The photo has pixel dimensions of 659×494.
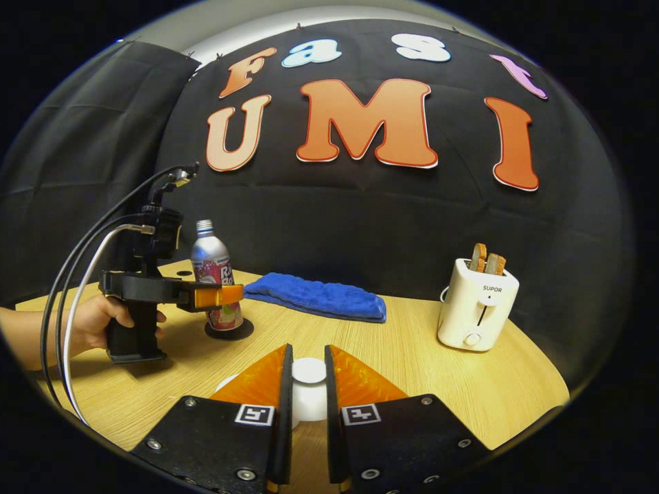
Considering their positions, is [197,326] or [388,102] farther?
[388,102]

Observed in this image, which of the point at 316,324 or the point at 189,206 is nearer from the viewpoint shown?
the point at 316,324

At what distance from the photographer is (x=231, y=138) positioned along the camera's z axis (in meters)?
0.663

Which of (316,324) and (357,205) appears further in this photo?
(357,205)

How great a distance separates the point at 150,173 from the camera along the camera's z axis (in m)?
0.761

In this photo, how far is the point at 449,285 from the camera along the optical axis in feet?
1.505

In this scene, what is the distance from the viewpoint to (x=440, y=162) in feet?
1.485

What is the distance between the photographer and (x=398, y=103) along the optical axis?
1.462ft

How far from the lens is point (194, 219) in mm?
777

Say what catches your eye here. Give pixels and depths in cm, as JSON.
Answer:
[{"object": "teacup lid", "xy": [308, 371], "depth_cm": 11.1}, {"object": "toaster", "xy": [477, 313], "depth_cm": 29.3}, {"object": "dark round coaster", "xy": [230, 335], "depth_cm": 34.4}, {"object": "bottle", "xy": [213, 274], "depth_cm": 28.9}, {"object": "blue towel", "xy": [316, 296], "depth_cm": 53.1}]

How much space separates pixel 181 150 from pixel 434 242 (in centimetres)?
111.2

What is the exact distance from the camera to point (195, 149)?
0.731 metres

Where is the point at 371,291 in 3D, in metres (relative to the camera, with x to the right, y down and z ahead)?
(0.126, 0.148, 0.622)

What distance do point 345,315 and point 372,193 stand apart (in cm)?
34.7

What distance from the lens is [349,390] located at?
8.9 cm

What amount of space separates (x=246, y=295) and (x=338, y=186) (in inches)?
16.31

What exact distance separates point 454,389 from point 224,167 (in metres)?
0.933

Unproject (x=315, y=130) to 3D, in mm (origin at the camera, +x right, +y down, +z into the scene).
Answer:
(-31, -386, 554)
